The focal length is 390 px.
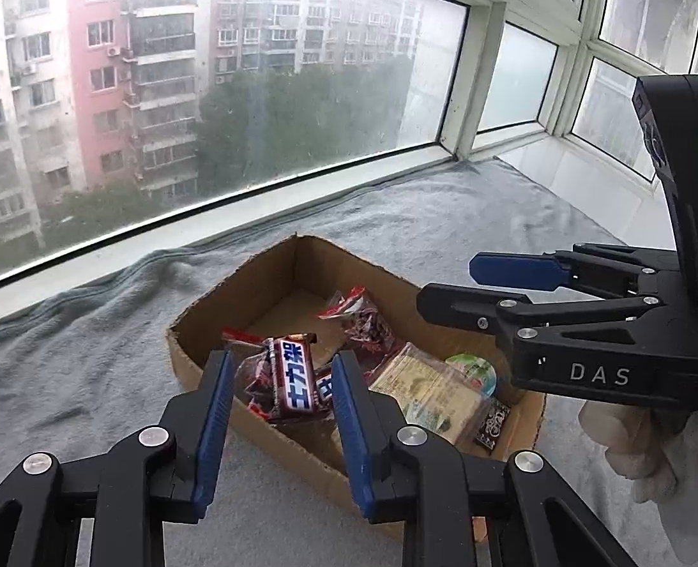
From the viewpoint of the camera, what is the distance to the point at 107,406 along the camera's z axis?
0.254 meters

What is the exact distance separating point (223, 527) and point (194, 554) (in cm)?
2.8

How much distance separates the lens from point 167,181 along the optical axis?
0.378 meters

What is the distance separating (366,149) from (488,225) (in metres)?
0.222

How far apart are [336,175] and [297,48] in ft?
0.663

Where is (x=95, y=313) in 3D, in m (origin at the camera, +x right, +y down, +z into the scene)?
(-0.231, 0.031, 0.307)

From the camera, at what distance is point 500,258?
0.200 meters

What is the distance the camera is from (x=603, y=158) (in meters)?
1.099

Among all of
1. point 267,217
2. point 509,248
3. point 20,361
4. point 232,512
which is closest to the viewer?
point 232,512

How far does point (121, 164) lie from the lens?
1.066 feet

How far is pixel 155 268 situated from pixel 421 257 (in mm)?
306

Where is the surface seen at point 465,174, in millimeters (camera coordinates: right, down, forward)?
(224, -199, 700)

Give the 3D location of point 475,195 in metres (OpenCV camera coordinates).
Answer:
(0.220, -0.145, 0.638)

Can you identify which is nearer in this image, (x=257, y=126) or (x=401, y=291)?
(x=401, y=291)

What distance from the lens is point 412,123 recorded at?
649 mm

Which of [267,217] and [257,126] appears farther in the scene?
[267,217]

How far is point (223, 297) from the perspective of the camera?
299mm

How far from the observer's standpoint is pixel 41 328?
27.6 cm

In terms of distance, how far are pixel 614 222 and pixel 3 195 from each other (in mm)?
1023

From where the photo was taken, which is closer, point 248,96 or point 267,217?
point 248,96

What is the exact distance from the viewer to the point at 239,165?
43.7cm

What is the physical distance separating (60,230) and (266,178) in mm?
262

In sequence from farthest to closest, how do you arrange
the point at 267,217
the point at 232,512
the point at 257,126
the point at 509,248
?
the point at 509,248
the point at 267,217
the point at 257,126
the point at 232,512
